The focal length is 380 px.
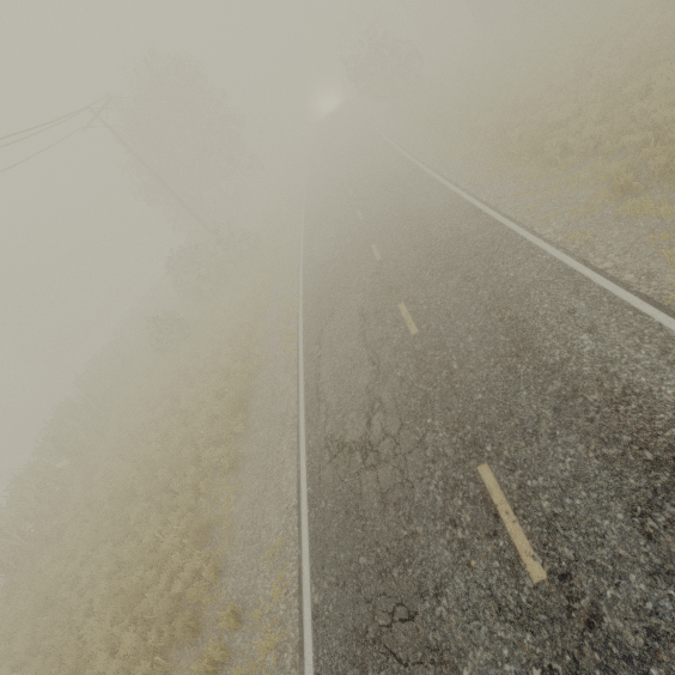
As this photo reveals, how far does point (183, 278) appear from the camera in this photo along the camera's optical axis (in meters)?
25.1

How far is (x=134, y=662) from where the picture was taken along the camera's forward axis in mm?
7292

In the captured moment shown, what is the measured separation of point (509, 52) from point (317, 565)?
1212 inches

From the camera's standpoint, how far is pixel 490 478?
5.95m

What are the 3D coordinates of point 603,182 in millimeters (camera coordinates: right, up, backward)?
(6788, 3943, -10059)

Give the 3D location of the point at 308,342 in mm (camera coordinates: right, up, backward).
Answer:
(-995, -195, -12816)

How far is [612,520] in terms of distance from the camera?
15.5ft

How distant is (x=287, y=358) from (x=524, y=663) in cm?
1022

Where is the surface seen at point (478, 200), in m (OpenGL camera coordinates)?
(4.68, 4.56, -13.05)

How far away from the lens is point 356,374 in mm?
9919

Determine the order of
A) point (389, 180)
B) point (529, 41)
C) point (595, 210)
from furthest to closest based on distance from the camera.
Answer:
point (529, 41) > point (389, 180) > point (595, 210)

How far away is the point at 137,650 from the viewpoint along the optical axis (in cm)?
773

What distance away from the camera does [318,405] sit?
9990 millimetres

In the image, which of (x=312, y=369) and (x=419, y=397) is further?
(x=312, y=369)

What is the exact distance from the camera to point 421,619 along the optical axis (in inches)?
202

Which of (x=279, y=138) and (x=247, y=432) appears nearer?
(x=247, y=432)

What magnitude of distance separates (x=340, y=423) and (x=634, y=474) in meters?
5.49

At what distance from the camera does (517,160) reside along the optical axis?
44.8 ft

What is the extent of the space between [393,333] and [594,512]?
19.9 ft

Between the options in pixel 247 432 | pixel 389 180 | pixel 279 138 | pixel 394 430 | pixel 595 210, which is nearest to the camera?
pixel 394 430

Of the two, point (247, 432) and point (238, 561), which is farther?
point (247, 432)
